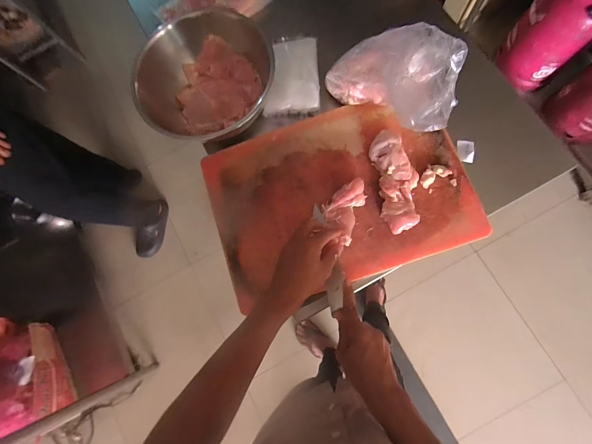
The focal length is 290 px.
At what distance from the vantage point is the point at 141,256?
54.52 inches

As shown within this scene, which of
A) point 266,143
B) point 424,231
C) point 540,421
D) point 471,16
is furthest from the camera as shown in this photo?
point 471,16

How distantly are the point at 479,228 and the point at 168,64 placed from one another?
662 millimetres

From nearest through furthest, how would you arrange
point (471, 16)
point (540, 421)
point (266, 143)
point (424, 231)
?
point (424, 231)
point (266, 143)
point (540, 421)
point (471, 16)

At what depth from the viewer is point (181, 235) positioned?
4.754 feet

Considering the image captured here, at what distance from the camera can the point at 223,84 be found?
62.6 cm

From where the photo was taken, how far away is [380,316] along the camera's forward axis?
1.103 metres

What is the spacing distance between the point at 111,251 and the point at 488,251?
168.7cm

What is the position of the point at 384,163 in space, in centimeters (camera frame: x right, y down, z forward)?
(15.9, -10.5, 52.2)

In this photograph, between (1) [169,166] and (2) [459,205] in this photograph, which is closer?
(2) [459,205]

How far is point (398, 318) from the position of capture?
1.398m

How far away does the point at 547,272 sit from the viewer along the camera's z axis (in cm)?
124.8

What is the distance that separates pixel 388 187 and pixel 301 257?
0.201 metres

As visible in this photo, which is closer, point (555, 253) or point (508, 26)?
point (555, 253)

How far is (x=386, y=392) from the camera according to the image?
16.33 inches

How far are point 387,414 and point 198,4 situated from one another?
88.8 centimetres

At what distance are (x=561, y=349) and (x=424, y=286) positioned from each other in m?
0.545

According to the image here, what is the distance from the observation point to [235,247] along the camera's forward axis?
0.553m

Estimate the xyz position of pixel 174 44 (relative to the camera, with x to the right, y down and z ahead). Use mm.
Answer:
(-232, -339, 555)

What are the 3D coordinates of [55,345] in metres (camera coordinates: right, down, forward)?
(-0.913, 0.469, 1.103)

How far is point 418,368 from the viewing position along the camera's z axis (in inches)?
53.15

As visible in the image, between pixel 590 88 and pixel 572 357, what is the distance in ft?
3.484

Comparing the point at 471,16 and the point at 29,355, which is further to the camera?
the point at 471,16
